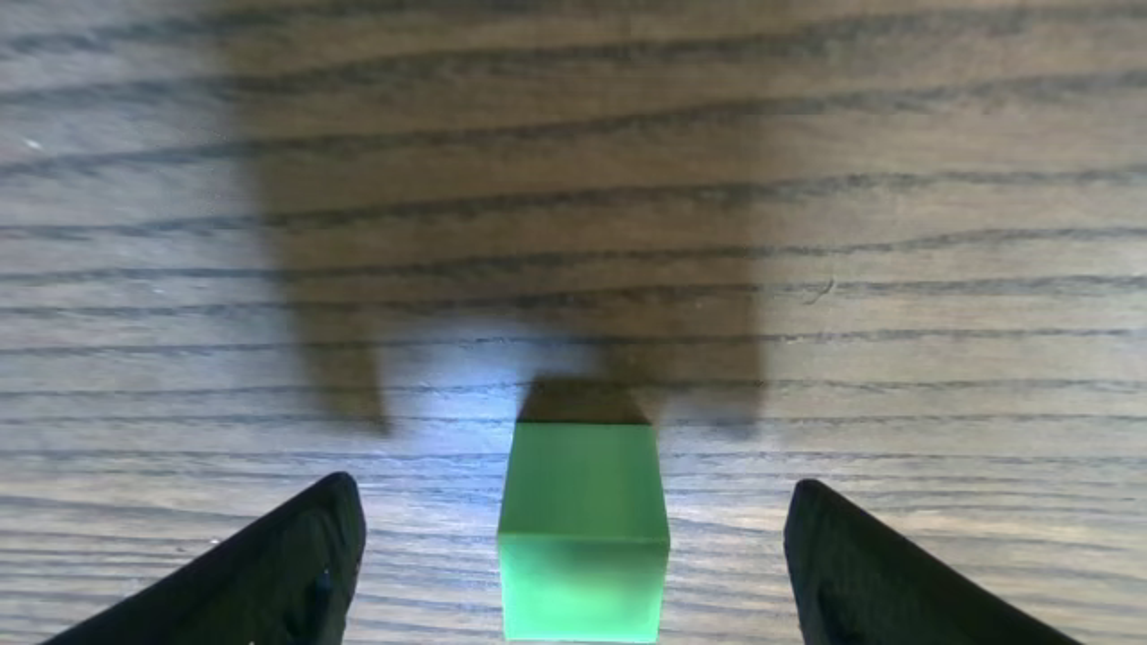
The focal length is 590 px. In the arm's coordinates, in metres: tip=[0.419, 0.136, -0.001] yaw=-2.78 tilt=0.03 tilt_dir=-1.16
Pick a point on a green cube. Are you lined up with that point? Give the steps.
Green cube: at (583, 527)
Spot straight below the gripper: (572, 508)
Gap right in the picture ~ 0.002 m
Gap up in the picture ~ 0.006 m (as if seen from straight overhead; perspective puts the point's pixel below the landing spot)
Picture right, in the arm's axes = (cos(yaw), sin(yaw)) = (cos(-2.78), sin(-2.78)) = (-0.935, -0.354)
Picture up, in the arm's axes = (-sin(yaw), cos(yaw)) = (0.354, -0.935)
Move = gap right * picture right + gap up * picture up = 0.002 * (-0.935, -0.354) + 0.006 * (0.354, -0.935) = (0.000, -0.006) m
Goal = tip + move = (0.419, 0.136) + (0.000, -0.006) = (0.419, 0.130) m
Distance to move = sqrt(0.000**2 + (-0.006)**2) = 0.006 m
Lined up (within 0.02 m)? 0.006 < 0.02, so yes
